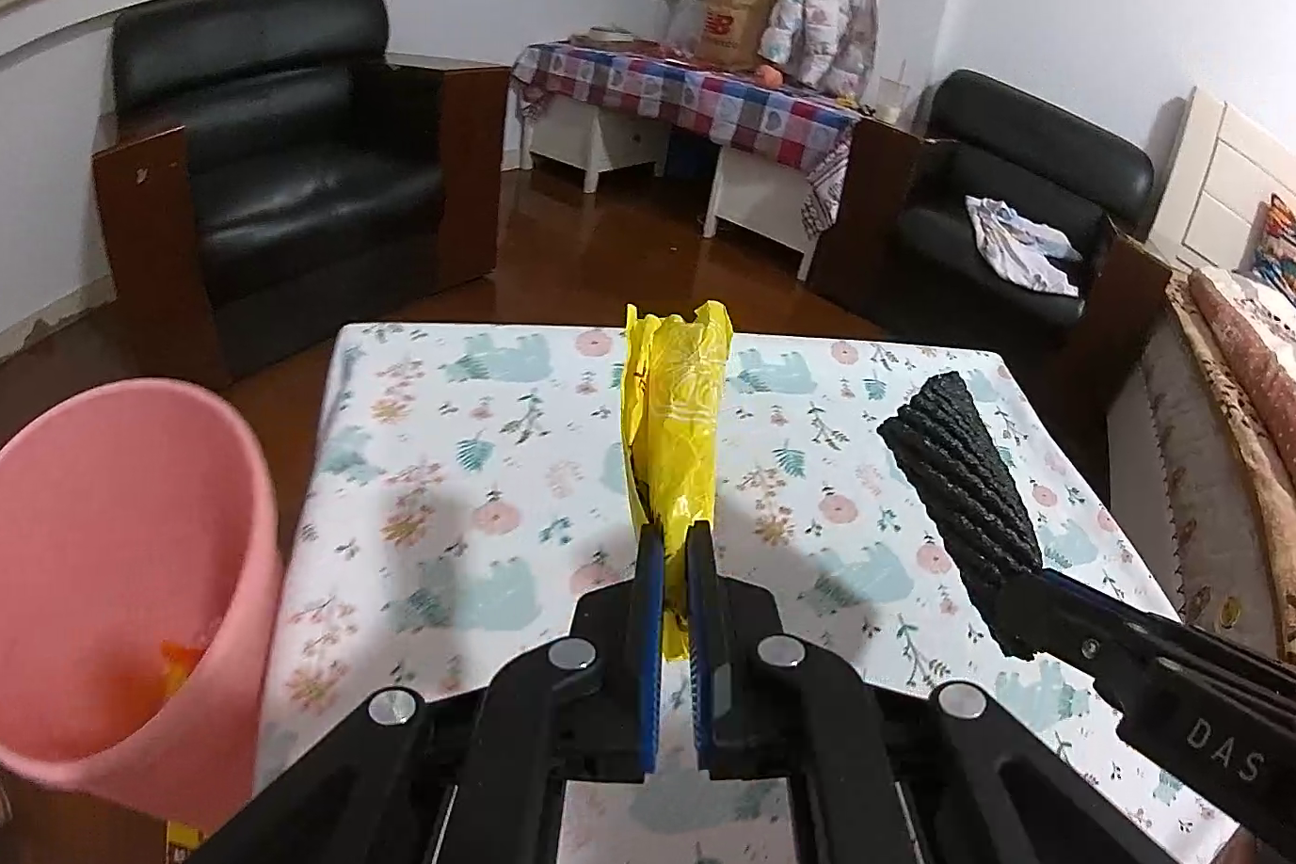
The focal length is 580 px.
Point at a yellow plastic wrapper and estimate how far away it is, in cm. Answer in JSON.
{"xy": [678, 362], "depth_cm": 14.6}
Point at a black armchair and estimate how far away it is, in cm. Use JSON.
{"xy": [285, 184], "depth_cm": 91.5}
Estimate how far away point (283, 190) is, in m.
0.890
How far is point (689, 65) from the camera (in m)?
1.718
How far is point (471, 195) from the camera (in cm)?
120.8
